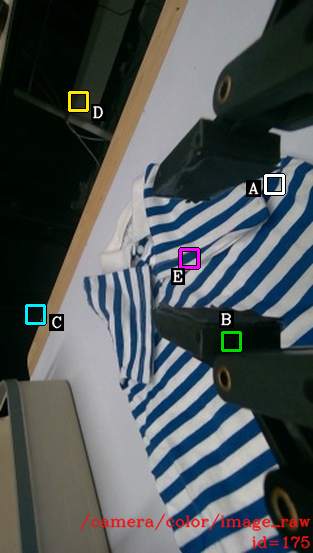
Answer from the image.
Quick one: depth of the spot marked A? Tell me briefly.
Depth: 7.7 inches.
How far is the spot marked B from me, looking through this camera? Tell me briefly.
Roughly 2.8 inches from the viewpoint.
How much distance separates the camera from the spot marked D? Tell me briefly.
I'd say 57.0 inches.
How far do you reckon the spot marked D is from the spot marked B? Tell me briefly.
The distance is about 67.2 inches.
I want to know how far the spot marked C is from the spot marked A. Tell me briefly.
Roughly 63.5 inches in a straight line.
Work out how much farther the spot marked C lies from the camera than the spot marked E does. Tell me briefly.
Around 52.9 inches deeper.
